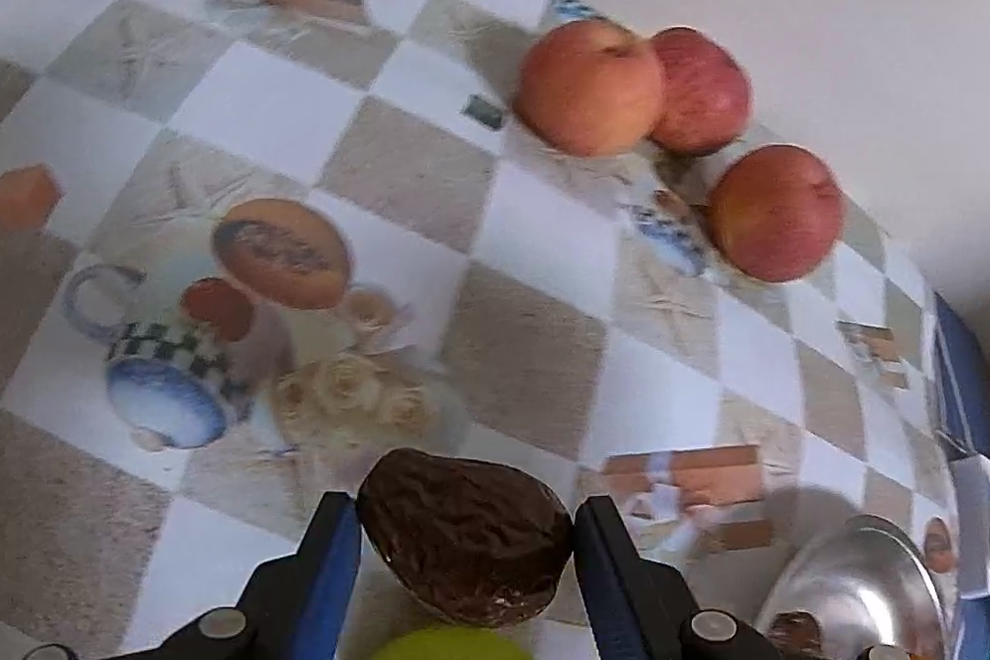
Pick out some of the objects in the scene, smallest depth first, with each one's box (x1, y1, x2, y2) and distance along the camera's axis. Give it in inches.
red apple: [515, 20, 664, 157]; 10.1 in
red apple: [707, 145, 845, 282]; 11.2 in
red apple: [651, 27, 751, 155]; 11.9 in

